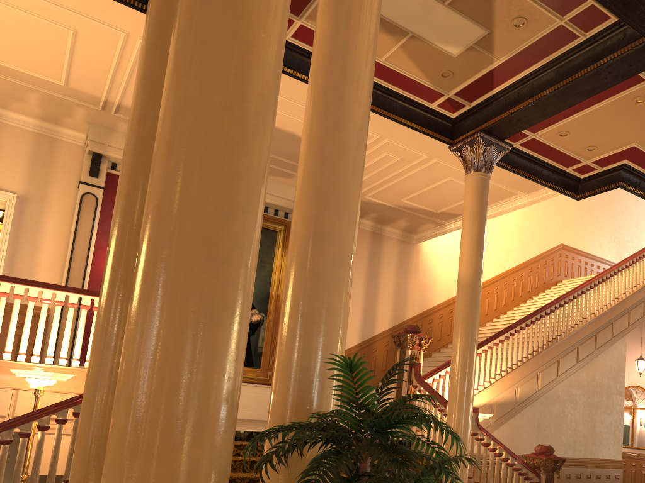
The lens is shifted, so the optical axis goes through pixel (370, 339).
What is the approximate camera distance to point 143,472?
143 cm

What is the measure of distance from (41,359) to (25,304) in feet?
3.15

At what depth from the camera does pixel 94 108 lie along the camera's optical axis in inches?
346

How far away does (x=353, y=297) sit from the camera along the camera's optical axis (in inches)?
496

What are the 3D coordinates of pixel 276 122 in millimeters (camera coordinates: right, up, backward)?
(-1472, 3453, -8718)

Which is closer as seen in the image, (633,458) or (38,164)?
(38,164)

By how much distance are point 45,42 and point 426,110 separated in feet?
16.9

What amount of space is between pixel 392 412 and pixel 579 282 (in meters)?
15.0

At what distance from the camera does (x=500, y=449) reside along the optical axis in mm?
7819

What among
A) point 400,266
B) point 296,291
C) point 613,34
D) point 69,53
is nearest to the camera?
point 296,291

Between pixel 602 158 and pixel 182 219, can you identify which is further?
pixel 602 158

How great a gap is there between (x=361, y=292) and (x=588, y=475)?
20.4 ft

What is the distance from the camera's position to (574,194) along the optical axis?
9.60 metres

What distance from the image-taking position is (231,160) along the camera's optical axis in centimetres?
158

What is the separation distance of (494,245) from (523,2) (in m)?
9.77

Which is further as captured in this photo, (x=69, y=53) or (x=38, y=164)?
(x=38, y=164)

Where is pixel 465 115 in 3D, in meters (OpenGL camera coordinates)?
(1.38, 3.17, -7.76)

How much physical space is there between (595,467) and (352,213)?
394 inches

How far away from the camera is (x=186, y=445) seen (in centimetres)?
147

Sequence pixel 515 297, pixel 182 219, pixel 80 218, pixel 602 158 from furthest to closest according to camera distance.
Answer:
pixel 515 297 > pixel 80 218 > pixel 602 158 > pixel 182 219

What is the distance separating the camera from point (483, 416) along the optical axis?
8167 mm

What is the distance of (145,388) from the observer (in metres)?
1.47

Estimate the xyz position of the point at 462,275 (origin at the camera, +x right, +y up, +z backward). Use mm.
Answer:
(1346, 885, -7665)
